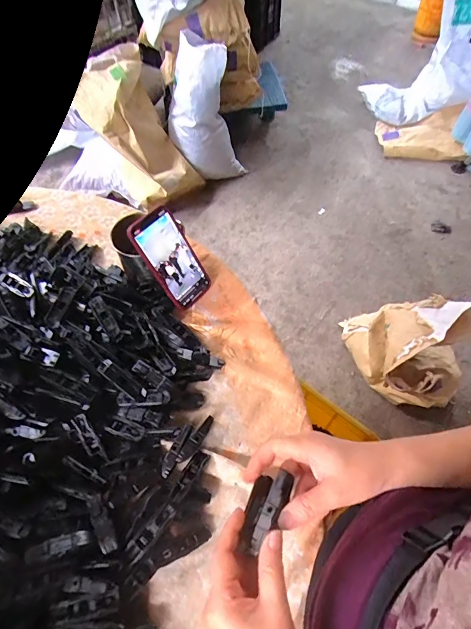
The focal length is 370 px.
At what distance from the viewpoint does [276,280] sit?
1488mm

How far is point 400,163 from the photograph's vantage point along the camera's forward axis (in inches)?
68.68

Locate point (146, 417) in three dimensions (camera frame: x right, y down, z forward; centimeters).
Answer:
(-11.9, 13.8, 49.0)

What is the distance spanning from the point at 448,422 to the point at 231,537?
49.22 inches

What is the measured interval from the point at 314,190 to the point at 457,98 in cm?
87.2

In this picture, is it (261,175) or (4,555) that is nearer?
(4,555)

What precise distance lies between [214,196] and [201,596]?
1.46 metres

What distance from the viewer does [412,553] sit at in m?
0.29

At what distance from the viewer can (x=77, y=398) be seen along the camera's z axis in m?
0.47

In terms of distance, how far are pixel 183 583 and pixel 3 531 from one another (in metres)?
0.21

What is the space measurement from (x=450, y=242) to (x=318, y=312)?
746mm

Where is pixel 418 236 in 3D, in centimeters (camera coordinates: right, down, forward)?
(81.7, -34.6, 163.5)

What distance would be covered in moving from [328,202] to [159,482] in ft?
4.69

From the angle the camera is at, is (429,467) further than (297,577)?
No

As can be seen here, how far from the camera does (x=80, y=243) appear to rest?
672 millimetres

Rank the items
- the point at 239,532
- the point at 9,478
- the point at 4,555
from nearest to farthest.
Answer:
the point at 239,532 → the point at 4,555 → the point at 9,478

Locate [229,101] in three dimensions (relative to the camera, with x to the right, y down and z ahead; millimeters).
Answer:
(-24, -851, 1464)

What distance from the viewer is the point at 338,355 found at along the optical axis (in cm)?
138.2

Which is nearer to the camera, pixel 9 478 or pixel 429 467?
pixel 429 467

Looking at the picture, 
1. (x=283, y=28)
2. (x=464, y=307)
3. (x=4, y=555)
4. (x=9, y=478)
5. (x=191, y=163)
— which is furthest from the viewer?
(x=283, y=28)

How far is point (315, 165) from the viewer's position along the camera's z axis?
156.2cm

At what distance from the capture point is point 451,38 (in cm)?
147.5

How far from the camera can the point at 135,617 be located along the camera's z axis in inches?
15.64
